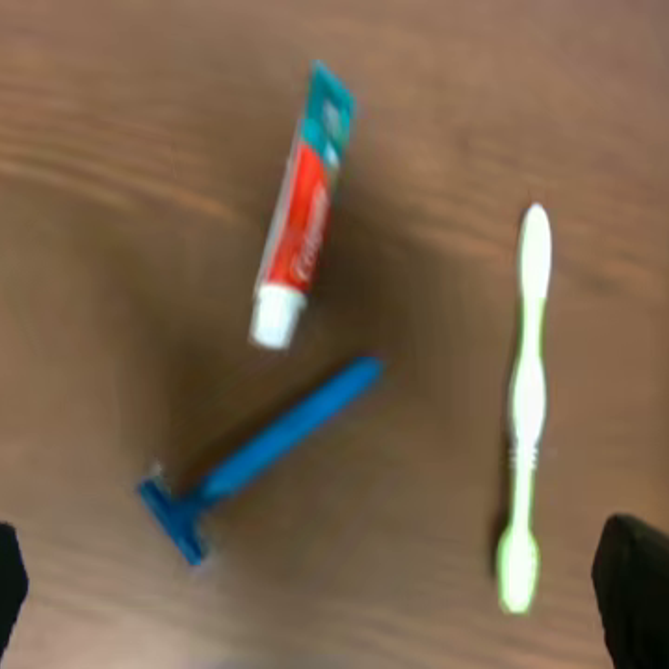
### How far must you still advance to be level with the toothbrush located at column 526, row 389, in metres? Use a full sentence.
Looking down the gripper's axis, the fingertips are behind the toothbrush located at column 526, row 389 by 0.17 metres.

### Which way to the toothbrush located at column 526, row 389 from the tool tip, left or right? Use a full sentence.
With respect to the fingers, the toothbrush located at column 526, row 389 is located on the right.

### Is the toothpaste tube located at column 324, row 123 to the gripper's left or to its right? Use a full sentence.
In the photo, the toothpaste tube located at column 324, row 123 is found to the right of the gripper.

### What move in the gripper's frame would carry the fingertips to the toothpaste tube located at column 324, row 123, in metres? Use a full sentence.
In the end effector's own frame, reaching the toothpaste tube located at column 324, row 123 takes a move of 0.01 metres right, 0.04 metres up and 0.24 metres forward.

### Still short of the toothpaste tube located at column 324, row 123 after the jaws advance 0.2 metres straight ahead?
yes

